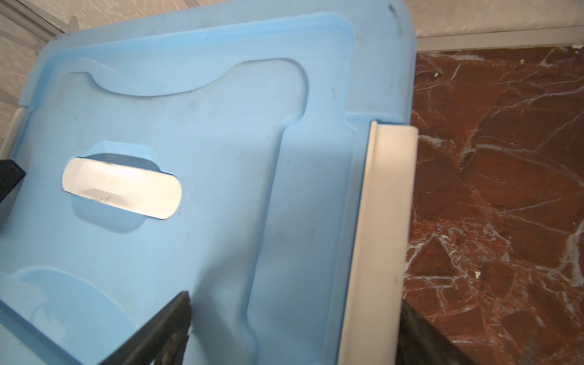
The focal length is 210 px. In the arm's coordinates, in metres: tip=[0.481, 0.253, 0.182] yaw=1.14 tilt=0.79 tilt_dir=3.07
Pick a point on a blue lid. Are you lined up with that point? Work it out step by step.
Blue lid: pixel (236, 95)
Spot straight below the gripper: (282, 301)
Offset right in the picture ≈ -0.021 m
Offset up in the picture ≈ 0.097 m
Picture right, in the arm's axes = (cos(yaw), sin(yaw)) = (cos(1.14), sin(1.14)) = (0.418, 0.909)
Picture up, in the arm's axes = (-sin(yaw), cos(yaw)) = (-0.909, 0.418)
Move = offset right × picture right + offset up × picture up = -0.021 × (0.418, 0.909) + 0.097 × (-0.909, 0.418) = (-0.097, 0.021) m
Goal = tip + move = (0.481, 0.253) + (-0.097, 0.021) = (0.384, 0.274) m
Distance to move = √((-0.097)² + 0.021²) = 0.099 m
Lined up (within 0.02 m)? 0.099 ≥ 0.02, so no
